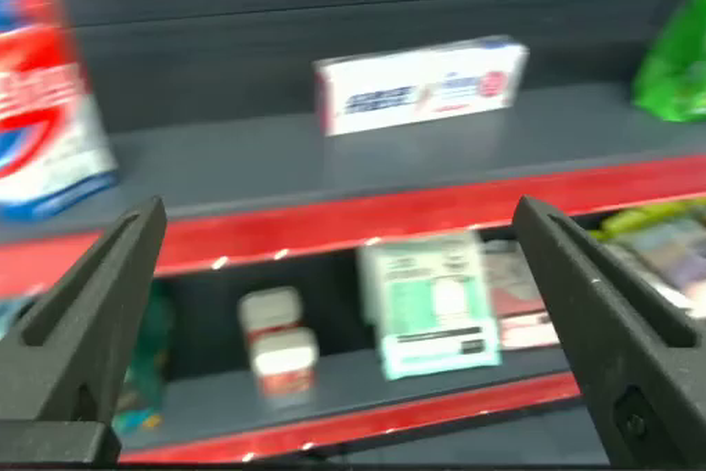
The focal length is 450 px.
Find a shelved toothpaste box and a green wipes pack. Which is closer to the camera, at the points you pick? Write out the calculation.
Shelved toothpaste box: pixel (389, 89), depth ≈ 41.0 cm
Green wipes pack: pixel (427, 302), depth ≈ 69.8 cm
Depths: 41.0 < 69.8
Answer: shelved toothpaste box
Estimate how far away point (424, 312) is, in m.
0.695
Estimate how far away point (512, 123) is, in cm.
43.3
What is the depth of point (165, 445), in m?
0.627
